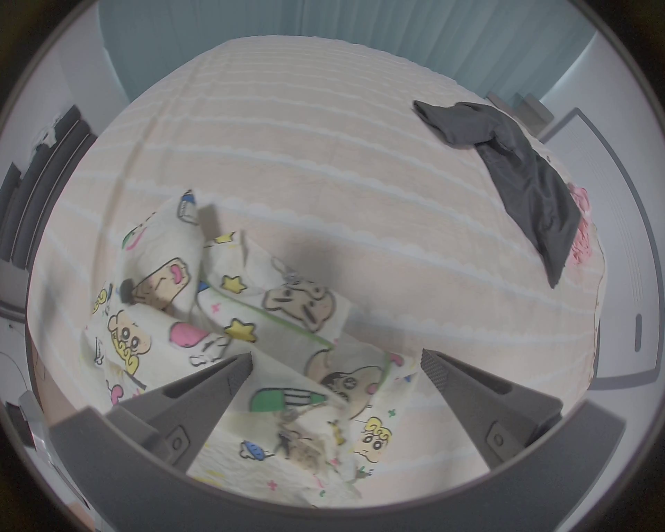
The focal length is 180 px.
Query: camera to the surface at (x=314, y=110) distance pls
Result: Roughly 23.8cm from the viewpoint.
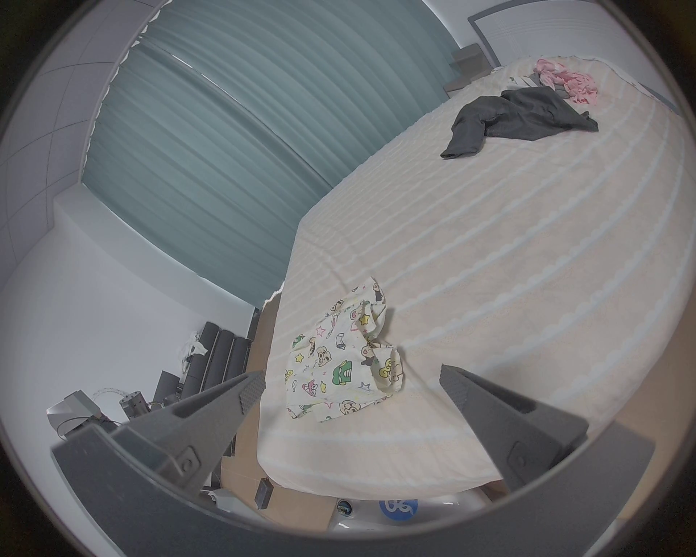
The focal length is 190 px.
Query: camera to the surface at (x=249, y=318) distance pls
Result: Roughly 213.6cm from the viewpoint.
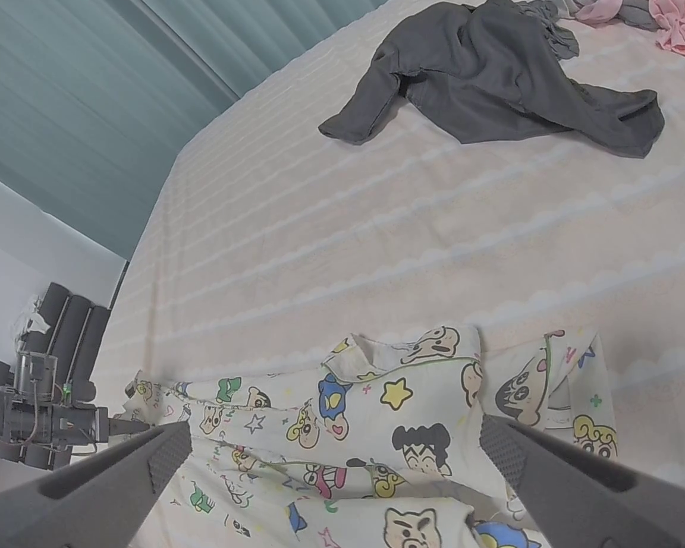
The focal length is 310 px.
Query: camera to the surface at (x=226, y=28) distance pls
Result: Roughly 108.9cm from the viewpoint.
